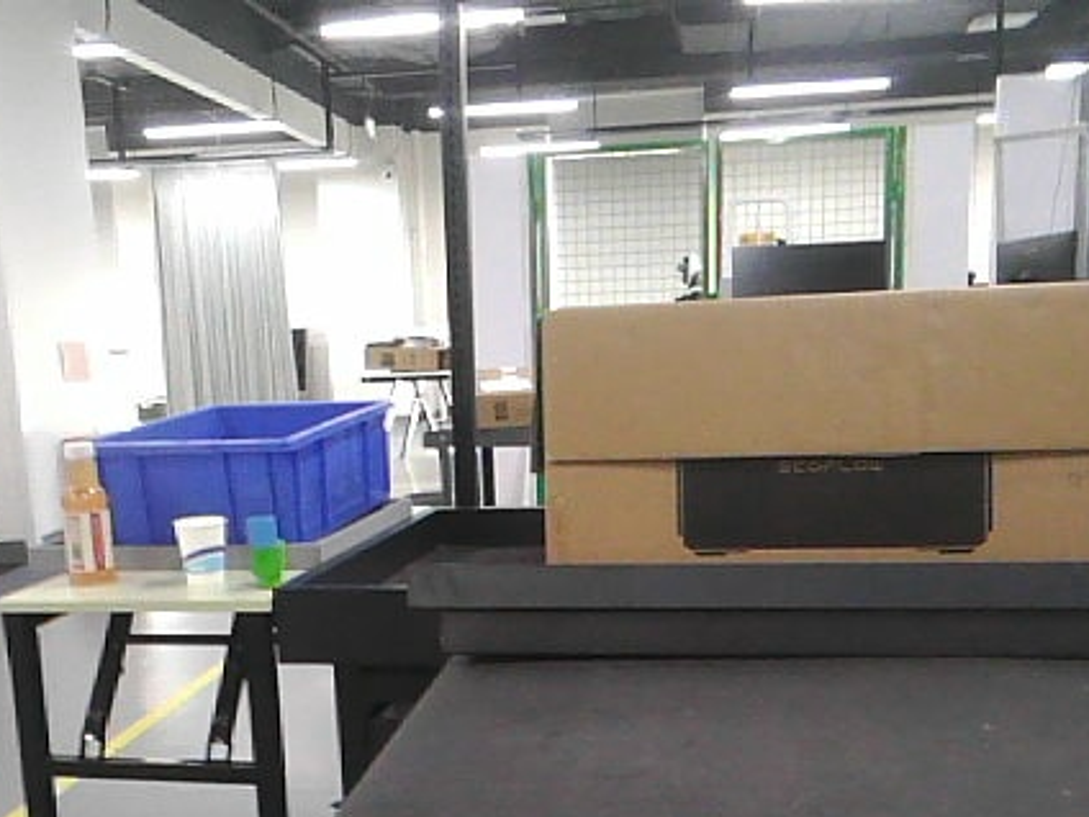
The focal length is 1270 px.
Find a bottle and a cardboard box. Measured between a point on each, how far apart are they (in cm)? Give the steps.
Bottle: at (88, 520), depth: about 184.2 cm
Cardboard box: at (869, 425), depth: about 108.5 cm
Gap across the image: about 89.4 cm
Depth gap = 184.2 - 108.5 = 75.7 cm
Total distance = sqrt(gap across the image^2 + depth gap^2) = sqrt(89.4^2 + 75.7^2) = 117.1 cm
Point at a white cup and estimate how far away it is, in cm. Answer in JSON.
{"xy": [201, 533], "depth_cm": 188.9}
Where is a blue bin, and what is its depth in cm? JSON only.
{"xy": [304, 463], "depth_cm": 201.0}
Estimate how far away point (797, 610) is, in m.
1.094
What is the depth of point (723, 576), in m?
1.095
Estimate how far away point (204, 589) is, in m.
1.823
